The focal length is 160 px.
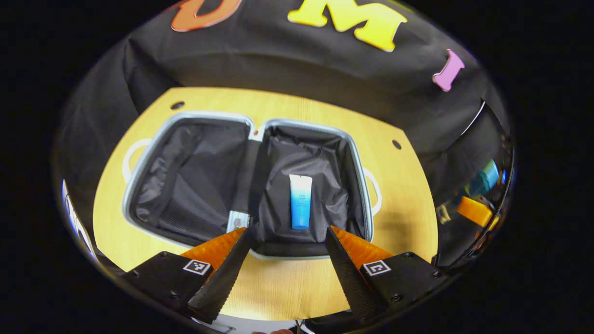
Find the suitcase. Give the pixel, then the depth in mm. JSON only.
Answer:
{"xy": [177, 124], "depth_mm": 259}

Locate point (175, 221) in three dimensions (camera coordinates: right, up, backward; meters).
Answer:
(-0.184, -0.094, -0.164)

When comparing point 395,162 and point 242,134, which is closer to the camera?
point 242,134

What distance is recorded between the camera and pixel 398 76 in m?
0.364

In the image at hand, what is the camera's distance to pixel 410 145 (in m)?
0.574

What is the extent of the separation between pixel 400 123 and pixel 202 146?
78.4 cm

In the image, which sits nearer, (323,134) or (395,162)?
(323,134)

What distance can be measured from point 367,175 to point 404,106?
1.489 feet

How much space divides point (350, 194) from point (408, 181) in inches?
12.17

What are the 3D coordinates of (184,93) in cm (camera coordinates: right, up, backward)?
(-41.8, 31.6, -38.9)

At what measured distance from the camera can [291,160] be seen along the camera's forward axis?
0.340m

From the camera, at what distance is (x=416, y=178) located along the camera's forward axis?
459 millimetres

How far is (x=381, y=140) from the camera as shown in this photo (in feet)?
1.692

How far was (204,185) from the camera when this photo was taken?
0.216 m

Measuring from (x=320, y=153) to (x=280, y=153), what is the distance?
3.99 inches

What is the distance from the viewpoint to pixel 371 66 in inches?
13.88

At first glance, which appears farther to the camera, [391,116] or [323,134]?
[391,116]

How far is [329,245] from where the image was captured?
0.124m
